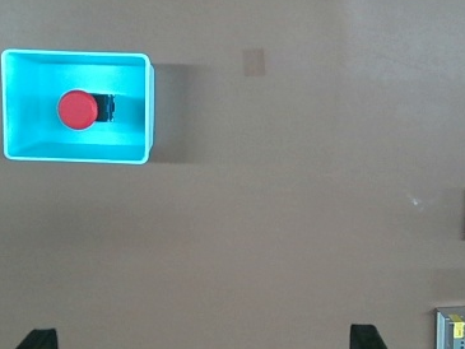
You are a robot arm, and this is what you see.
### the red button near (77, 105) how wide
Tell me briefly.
Looks like 1.5 inches.

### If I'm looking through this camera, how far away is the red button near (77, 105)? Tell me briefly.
Close to 18.9 inches.

